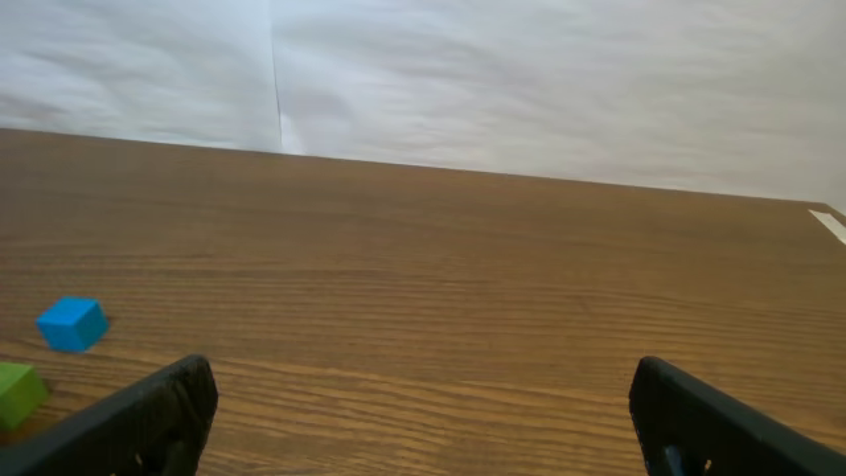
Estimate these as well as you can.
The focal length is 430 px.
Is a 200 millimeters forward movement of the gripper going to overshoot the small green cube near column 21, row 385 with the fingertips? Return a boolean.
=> true
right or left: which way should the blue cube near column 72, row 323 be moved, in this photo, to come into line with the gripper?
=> right
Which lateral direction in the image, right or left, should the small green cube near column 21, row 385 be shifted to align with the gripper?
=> right
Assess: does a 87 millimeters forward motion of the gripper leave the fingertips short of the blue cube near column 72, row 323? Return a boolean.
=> true
